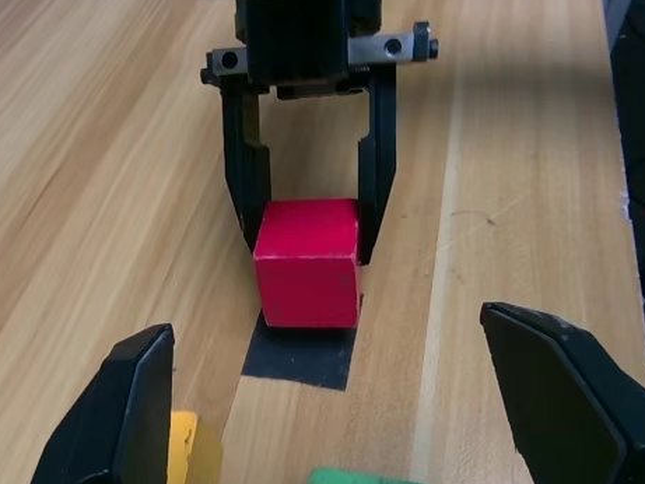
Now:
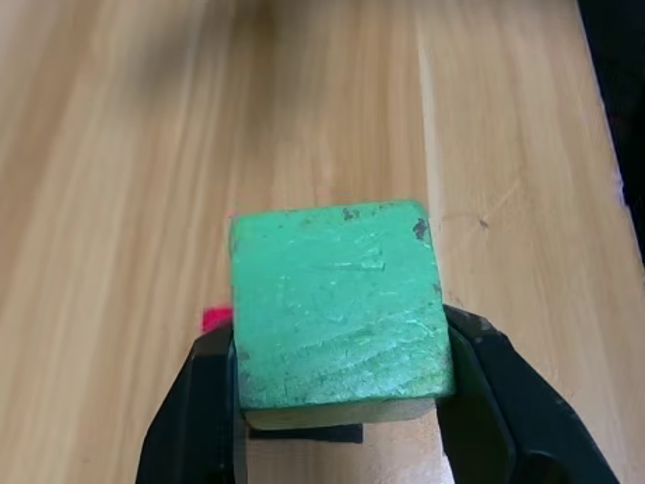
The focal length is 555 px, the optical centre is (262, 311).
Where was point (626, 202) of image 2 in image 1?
[629, 216]
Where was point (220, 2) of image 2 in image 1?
hidden
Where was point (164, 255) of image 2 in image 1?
[196, 219]
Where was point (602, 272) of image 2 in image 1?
[598, 272]
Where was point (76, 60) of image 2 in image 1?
[152, 64]
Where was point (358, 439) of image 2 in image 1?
[342, 387]
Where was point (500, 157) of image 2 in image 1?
[515, 169]
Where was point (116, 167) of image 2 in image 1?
[169, 147]
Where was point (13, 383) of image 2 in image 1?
[44, 307]
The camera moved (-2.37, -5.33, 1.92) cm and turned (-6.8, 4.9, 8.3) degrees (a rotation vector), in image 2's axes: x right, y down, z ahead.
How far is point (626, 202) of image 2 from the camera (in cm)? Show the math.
Same point in image 1: (629, 216)
Lens distortion: small
Corrected for the turn = (629, 216) rotated by (6.8, -4.9, -8.3) degrees = (553, 105)
Parallax in y = 105 - 202 = -97 px
Pixels from centre = 105 - 311 = -206 px
Depth = (focal length × move down - pixels from centre × move ahead) / parallax = (555 × (-5.33) - (-206) × 1.92) / (-97) = (-2958.15 - (-395.52)) / (-97) = -2562.63 / (-97) = 26.4 cm
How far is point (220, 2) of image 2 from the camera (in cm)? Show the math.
Same point in image 1: hidden, so can't triangulate
Depth by eye ≈ 37.6 cm
